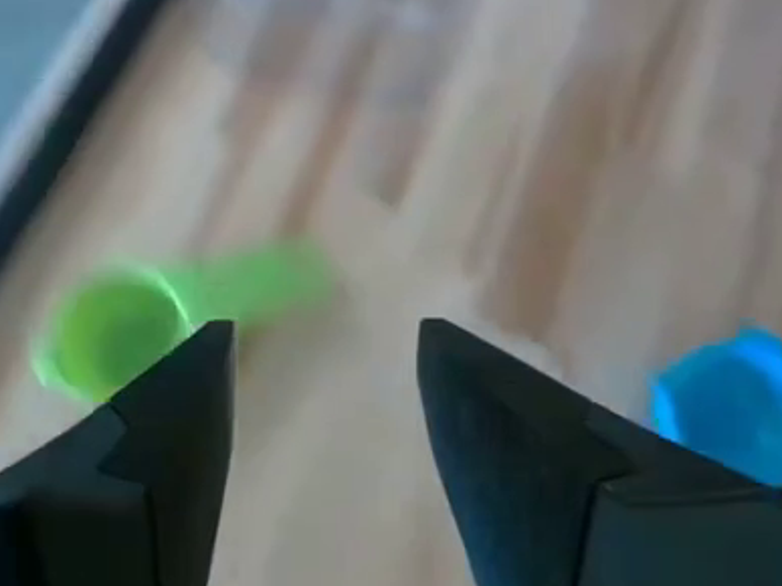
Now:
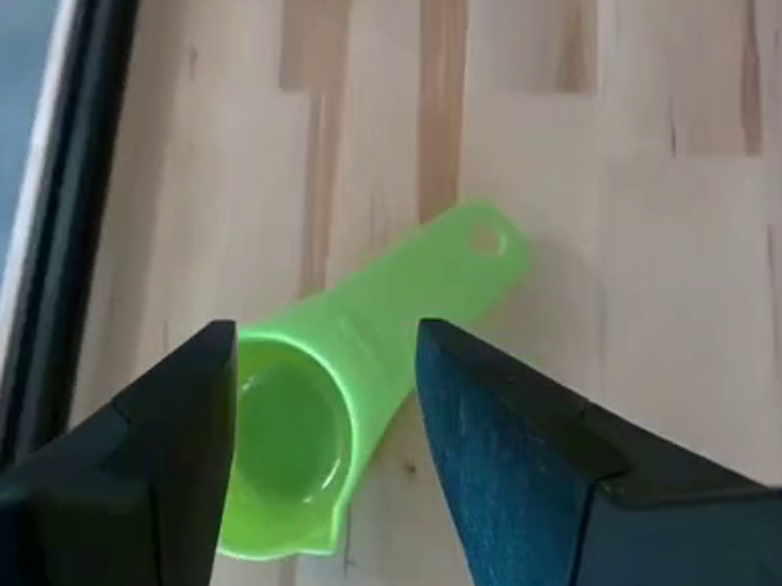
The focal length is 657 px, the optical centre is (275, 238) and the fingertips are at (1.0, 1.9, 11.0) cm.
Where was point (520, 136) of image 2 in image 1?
[348, 217]
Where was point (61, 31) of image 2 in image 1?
[79, 39]
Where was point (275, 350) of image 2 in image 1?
[150, 287]
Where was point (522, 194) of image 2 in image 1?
[338, 251]
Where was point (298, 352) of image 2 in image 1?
[163, 293]
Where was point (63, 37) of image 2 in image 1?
[80, 45]
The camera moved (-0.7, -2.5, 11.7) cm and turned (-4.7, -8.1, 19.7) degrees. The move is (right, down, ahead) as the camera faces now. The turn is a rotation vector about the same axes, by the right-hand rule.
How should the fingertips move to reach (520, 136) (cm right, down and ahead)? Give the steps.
Same point in image 1: (348, 217)
Lens distortion: small
Without the rotation = (348, 217) rotated by (4.7, 8.1, -19.7) degrees = (422, 122)
Parallax in x = 422 - 520 = -98 px
Pixels from centre = 422 - 275 = 147 px
Depth = (focal length × move right - pixels from centre × move ahead) / parallax = (657 × (-0.7) - 147 × 11.7) / (-98) = (-459.9 - 1719.9) / (-98) = -2179.8 / (-98) = 22.2 cm
Right of the camera = (x - centre x) × depth / focal length = (520 - 275) × 22.2 / 657 = 8.3 cm
Down from the camera = (y - centre y) × depth / focal length = (136 - 238) × 22.2 / 657 = -3.4 cm
Offset = (right, down, depth) - fingertips = (8.3, -3.4, 22.2) - (1.0, 1.9, 11.0) = (7.3, -5.3, 11.2) cm
Would the fingertips close on that exact spot? no
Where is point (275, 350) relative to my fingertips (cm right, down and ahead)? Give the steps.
Same point in image 1: (150, 287)
Lens distortion: small
Without the rotation = (150, 287) rotated by (4.7, 8.1, -19.7) degrees = (257, 256)
Parallax in y = 256 - 350 = -94 px
Pixels from centre = 256 - 238 = 18 px
Depth = (focal length × move down - pixels from centre × move ahead) / parallax = (657 × (-2.5) - 18 × 11.7) / (-94) = (-1642.5 - 210.6) / (-94) = -1853.1 / (-94) = 19.7 cm
Right of the camera = (x - centre x) × depth / focal length = (275 - 275) × 19.7 / 657 = 0.0 cm
Down from the camera = (y - centre y) × depth / focal length = (350 - 238) × 19.7 / 657 = 3.4 cm
Offset = (right, down, depth) - fingertips = (0.0, 3.4, 19.7) - (1.0, 1.9, 11.0) = (-1.0, 1.5, 8.7) cm
Would the fingertips close on that exact spot? no
